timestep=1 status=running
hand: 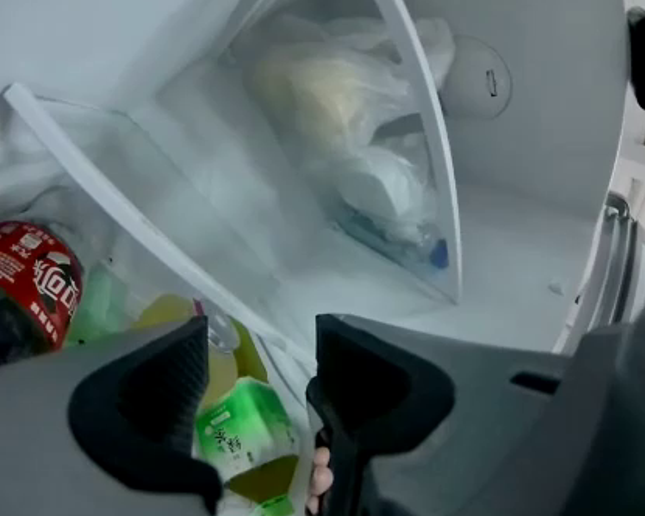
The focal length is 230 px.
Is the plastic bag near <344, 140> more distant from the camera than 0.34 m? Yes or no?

no

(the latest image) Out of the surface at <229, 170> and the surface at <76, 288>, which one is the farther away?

the surface at <229, 170>

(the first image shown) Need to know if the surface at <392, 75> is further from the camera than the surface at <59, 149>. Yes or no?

yes

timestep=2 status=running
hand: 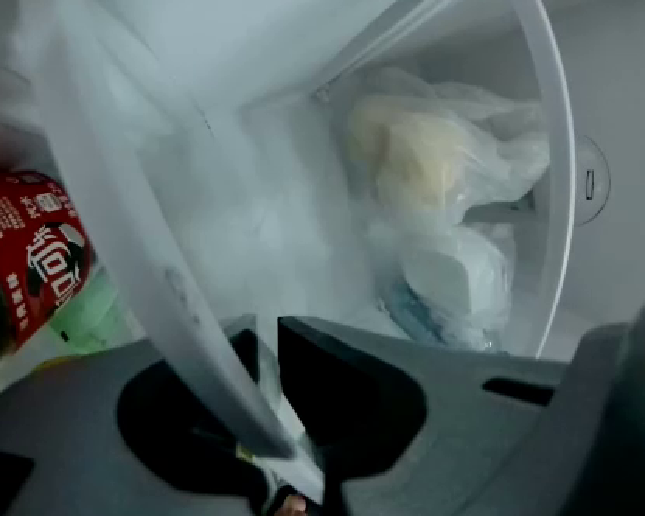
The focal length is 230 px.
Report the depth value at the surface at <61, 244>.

0.085 m

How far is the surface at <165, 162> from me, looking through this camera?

0.238 m

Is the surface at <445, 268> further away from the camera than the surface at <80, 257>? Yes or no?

yes

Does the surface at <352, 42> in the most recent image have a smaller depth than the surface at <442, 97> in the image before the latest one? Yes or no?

yes

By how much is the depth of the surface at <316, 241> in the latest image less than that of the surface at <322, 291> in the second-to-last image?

0.069 m

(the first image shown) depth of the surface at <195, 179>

0.302 m

